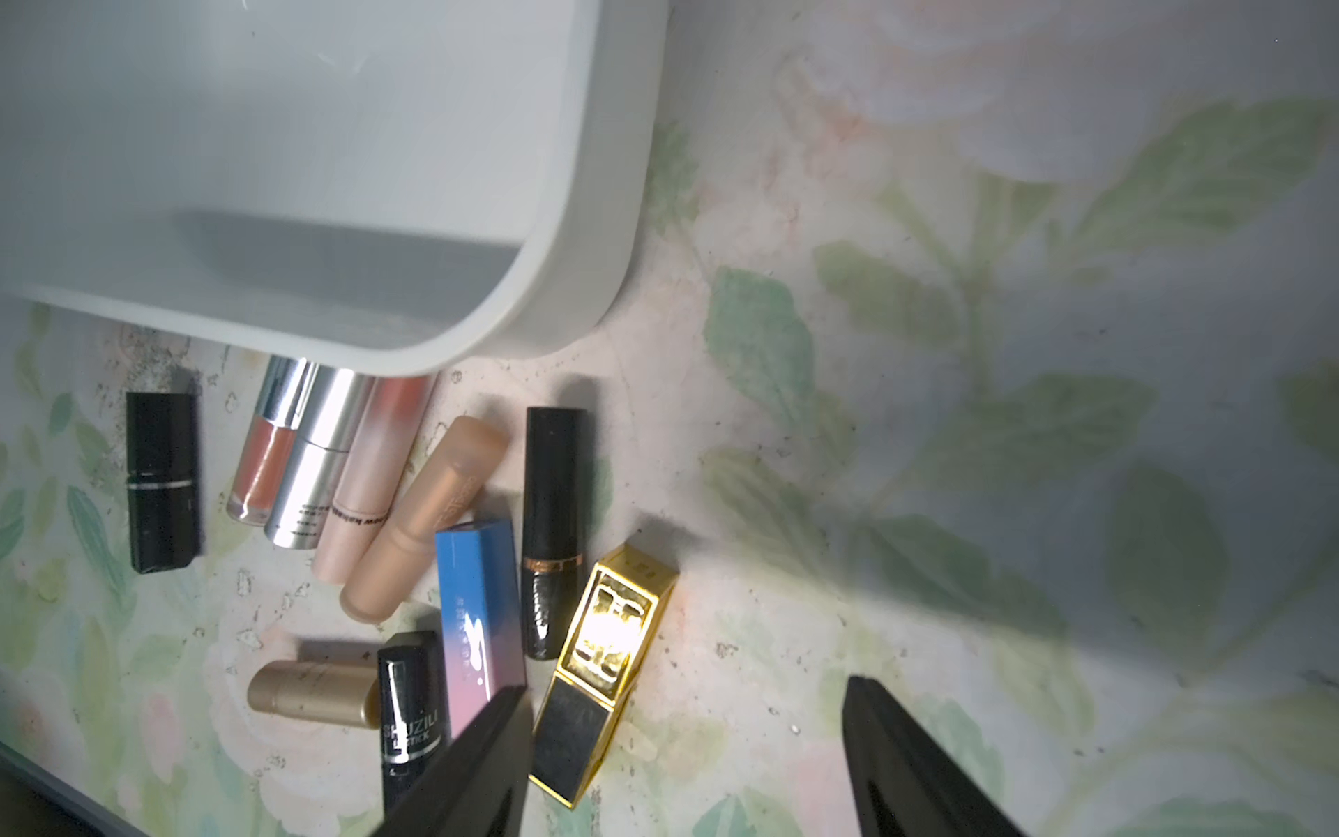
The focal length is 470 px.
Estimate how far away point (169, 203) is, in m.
0.23
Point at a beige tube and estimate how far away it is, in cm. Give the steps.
Position in the image: (462, 463)
Edge pixels: (356, 620), (487, 424)
Apparent size = sqrt((487 - 356)^2 + (620 - 424)^2) = 236 px
True size ≈ 8.9 cm
Depth = focal length * true size / apparent size = 470 * 8.9 / 236 = 17.7 cm
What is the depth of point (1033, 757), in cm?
13.4
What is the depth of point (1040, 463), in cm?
13.2
